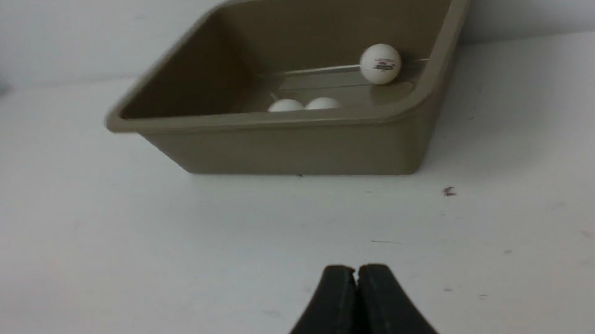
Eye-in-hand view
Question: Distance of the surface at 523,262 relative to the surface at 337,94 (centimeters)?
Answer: about 27.7 cm

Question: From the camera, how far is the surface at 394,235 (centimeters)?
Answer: about 40.8 cm

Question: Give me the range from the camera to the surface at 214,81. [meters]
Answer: about 0.610 m

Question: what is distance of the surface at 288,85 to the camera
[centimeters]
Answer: about 61.8 cm

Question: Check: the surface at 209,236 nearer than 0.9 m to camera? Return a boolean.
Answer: true

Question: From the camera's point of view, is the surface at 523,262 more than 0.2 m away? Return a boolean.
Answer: true

